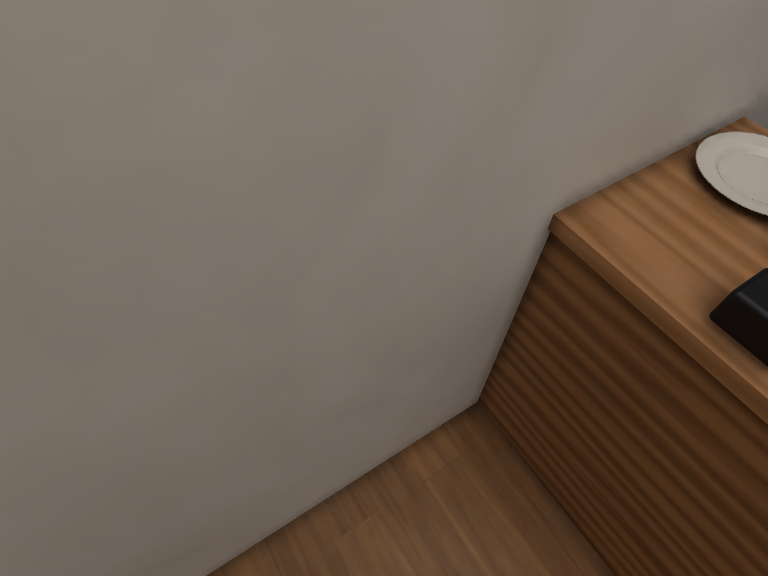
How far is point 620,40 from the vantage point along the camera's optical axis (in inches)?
21.40

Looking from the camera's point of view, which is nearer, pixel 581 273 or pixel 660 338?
pixel 660 338

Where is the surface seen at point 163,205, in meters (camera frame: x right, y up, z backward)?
(-0.167, 0.062, -0.370)

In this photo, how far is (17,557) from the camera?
606 millimetres

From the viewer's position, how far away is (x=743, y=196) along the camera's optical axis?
77.9 cm

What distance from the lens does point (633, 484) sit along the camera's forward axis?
912mm

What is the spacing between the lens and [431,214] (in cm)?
57.9

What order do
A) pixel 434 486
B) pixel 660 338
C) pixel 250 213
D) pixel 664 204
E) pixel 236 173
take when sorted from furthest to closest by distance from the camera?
pixel 434 486 > pixel 664 204 > pixel 660 338 > pixel 250 213 > pixel 236 173

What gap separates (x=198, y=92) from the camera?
1.063 ft

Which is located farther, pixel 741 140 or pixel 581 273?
pixel 741 140

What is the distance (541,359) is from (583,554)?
523mm

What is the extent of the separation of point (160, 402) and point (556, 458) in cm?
90.2

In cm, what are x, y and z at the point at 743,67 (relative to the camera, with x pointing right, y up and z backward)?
(57.1, 35.0, -77.6)

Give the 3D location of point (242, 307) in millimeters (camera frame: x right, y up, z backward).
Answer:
(-147, -20, -506)

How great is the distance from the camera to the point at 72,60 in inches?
10.72

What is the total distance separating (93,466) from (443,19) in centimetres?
59.0

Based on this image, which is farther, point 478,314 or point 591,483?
point 591,483

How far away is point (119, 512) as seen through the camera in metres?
0.67

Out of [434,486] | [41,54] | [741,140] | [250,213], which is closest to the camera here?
[41,54]

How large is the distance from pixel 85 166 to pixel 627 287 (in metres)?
0.67

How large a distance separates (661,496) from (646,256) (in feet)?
1.46

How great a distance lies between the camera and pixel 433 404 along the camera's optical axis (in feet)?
3.76

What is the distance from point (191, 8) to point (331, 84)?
115 millimetres
